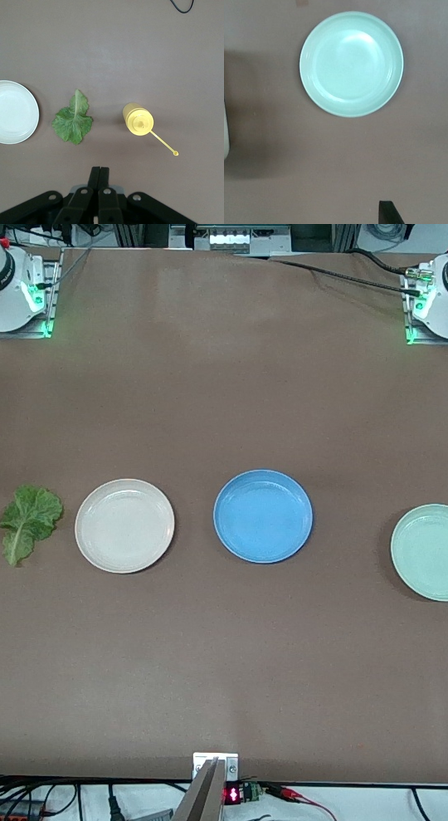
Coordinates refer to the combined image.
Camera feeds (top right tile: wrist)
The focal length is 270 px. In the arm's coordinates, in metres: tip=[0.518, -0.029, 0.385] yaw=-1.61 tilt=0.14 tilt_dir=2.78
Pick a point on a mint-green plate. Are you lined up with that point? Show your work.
Mint-green plate: at (351, 64)
Going straight down, the gripper lands at: (321, 96)
Error right in the image ≈ 0.060 m
Error up in the image ≈ 0.061 m
Image right, in the arm's axes = (cos(yaw), sin(yaw)) = (cos(-1.61), sin(-1.61)) = (-0.039, -0.999)
Image up, in the arm's axes = (-sin(yaw), cos(yaw)) = (0.999, -0.039)
Move = error right × image right + error up × image up = 0.060 × (-0.039, -0.999) + 0.061 × (0.999, -0.039) = (0.059, -0.062) m
Goal = tip + move = (0.518, -0.029) + (0.059, -0.062) = (0.577, -0.091) m
Length of the move = √(0.059² + (-0.062)²) = 0.086 m
Lined up (within 0.02 m)? 0.086 ≥ 0.02, so no
